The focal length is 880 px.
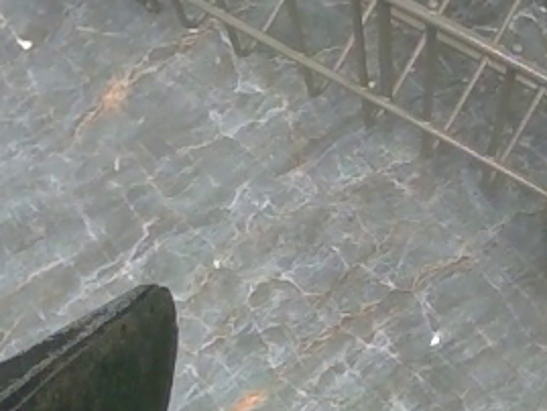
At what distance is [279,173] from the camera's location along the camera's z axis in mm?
428

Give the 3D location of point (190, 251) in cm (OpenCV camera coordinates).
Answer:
(-3.6, 2.1, 42.2)

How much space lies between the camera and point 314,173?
425 mm

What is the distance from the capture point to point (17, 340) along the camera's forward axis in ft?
1.39

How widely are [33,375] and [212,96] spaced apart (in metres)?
0.35

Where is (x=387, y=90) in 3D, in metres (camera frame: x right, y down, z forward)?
(0.048, -0.048, 0.363)

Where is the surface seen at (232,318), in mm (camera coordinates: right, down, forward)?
(-17, 51, 409)

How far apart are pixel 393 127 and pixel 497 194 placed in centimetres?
6.1

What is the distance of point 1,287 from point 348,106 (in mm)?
182

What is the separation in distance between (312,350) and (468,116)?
5.34 inches

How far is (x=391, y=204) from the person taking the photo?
1.356ft

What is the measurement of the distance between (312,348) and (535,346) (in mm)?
100

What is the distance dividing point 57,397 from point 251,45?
35.1cm

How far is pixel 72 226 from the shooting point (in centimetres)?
43.6

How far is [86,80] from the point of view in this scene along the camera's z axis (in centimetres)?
46.2

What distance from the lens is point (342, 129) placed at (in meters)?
0.43

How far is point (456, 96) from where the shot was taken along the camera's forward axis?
0.43 meters

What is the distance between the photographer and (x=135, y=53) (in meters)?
0.46
